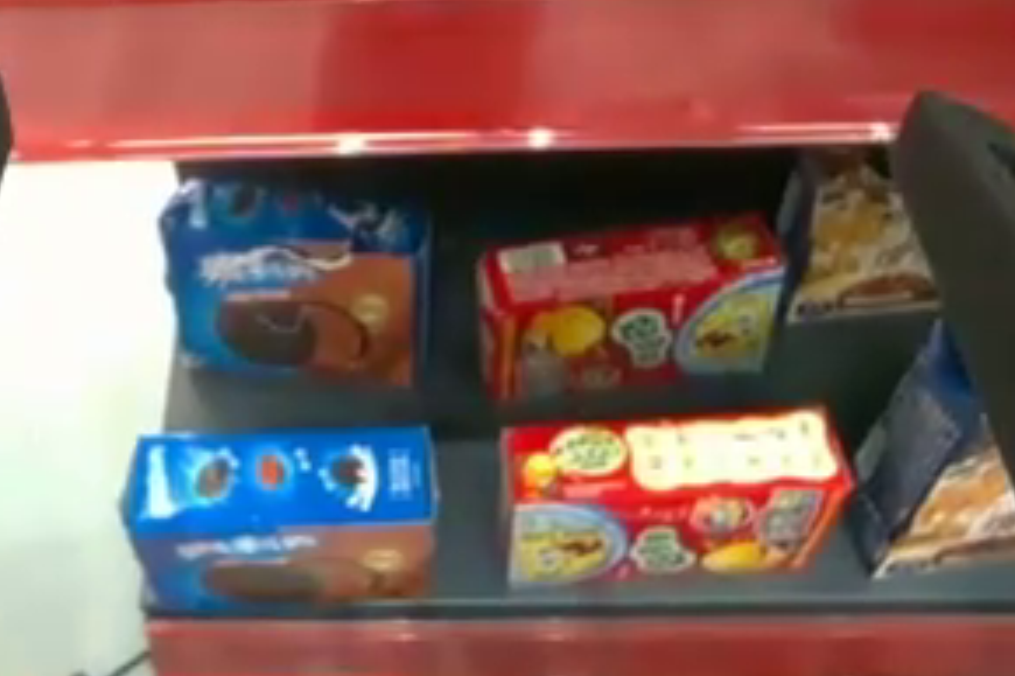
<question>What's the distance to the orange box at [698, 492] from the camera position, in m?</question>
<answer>Around 0.460 metres.</answer>
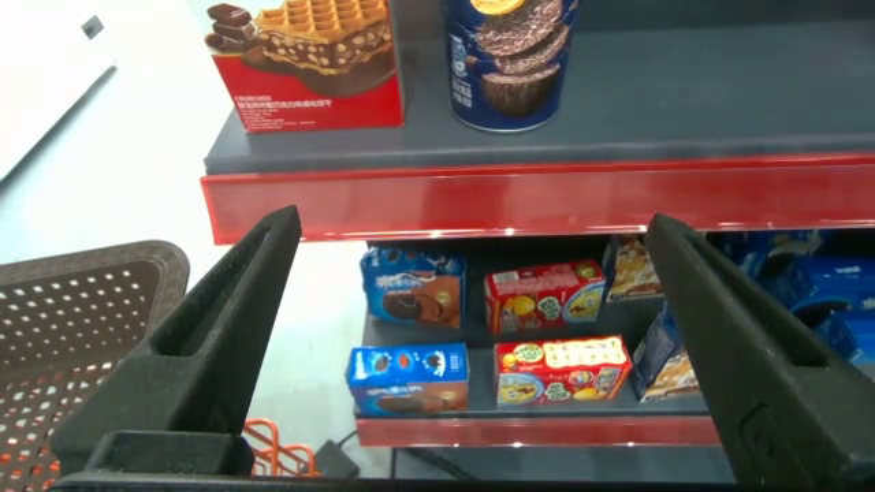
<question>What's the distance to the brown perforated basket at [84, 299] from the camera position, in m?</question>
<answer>Around 0.270 metres.</answer>
